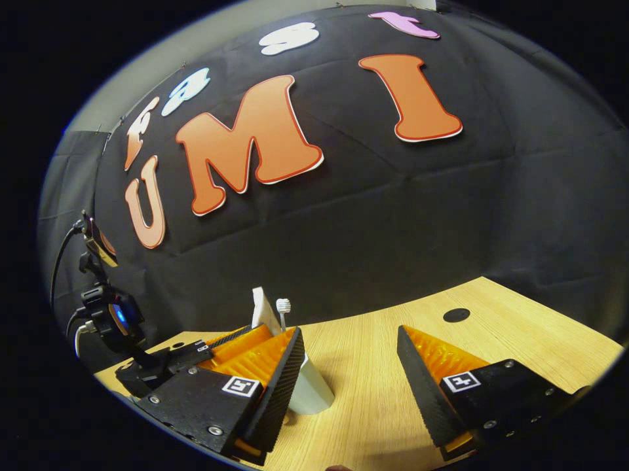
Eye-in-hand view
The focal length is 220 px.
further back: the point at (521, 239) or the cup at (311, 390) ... the point at (521, 239)
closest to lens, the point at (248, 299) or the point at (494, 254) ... the point at (494, 254)
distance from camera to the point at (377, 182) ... 16 in
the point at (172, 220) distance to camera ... 22 in
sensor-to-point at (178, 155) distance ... 19 in
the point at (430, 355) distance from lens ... 3 in
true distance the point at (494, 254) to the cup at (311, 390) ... 21 in
